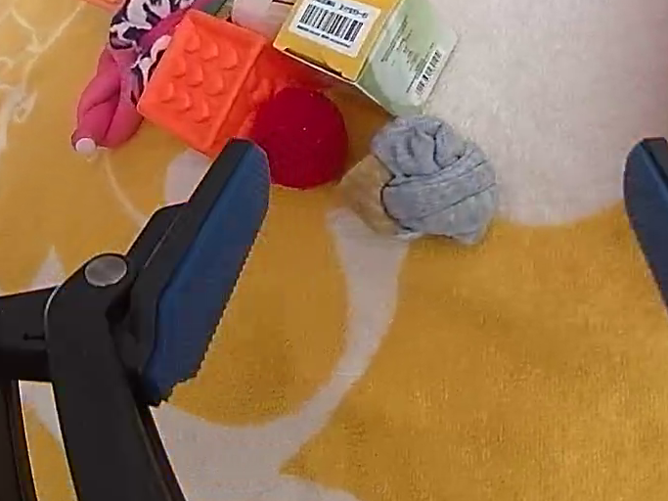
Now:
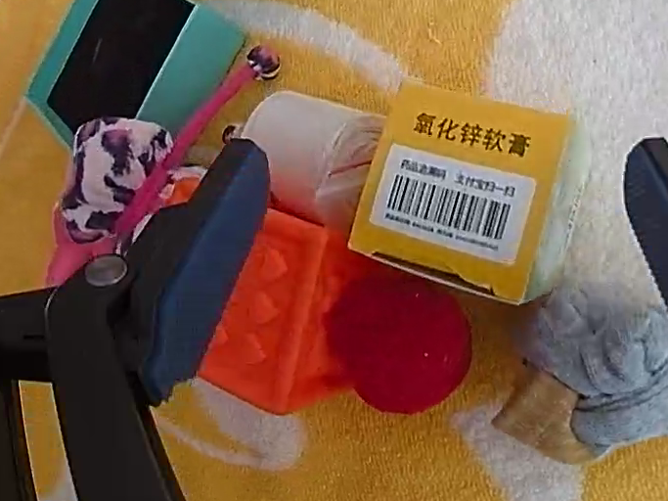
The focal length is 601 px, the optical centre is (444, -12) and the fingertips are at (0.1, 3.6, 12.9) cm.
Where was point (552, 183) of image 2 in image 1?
[390, 15]
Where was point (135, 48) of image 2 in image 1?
out of view
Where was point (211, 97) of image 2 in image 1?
out of view
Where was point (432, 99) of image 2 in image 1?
out of view
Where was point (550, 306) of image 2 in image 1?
[393, 120]
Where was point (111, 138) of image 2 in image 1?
out of view
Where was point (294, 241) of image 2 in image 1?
[244, 44]
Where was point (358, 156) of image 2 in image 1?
[298, 4]
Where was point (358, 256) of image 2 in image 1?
[277, 54]
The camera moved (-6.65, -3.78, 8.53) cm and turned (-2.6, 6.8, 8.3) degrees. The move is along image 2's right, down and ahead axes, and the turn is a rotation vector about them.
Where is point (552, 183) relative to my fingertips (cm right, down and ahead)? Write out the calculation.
In image 1: (390, 15)
Lens distortion: small
With the camera's turn undone = (390, 15) rotated by (2.6, -6.8, -8.3) degrees = (320, 1)
Disparity in x = 320 - 552 = -232 px
Pixels from centre = 320 - 444 = -124 px
Depth = (focal length * move right - pixels from centre * move ahead) / disparity = (601 * (-6.65) - (-124) * 8.53) / (-232) = (-3996.65 - (-1057.72)) / (-232) = -2938.93 / (-232) = 12.7 cm
Right of the camera ≈ 2.4 cm
Down from the camera ≈ 4.3 cm
Offset = (right, down, depth) - fingertips = (2.4, 4.3, 12.7) - (0.1, 3.6, 12.9) = (2.3, 0.7, -0.2) cm
If I closed now, would that point be between the fingertips? maybe
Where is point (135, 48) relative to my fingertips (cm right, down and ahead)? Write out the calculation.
In image 1: out of view, so can't triangulate
Estimated depth ≈ 22.3 cm
Right of the camera ≈ -12.7 cm
Down from the camera ≈ 2.4 cm
Offset = (right, down, depth) - fingertips = (-12.7, 2.4, 22.3) - (0.1, 3.6, 12.9) = (-12.8, -1.2, 9.4) cm
If I closed now, would that point be between the fingertips? no
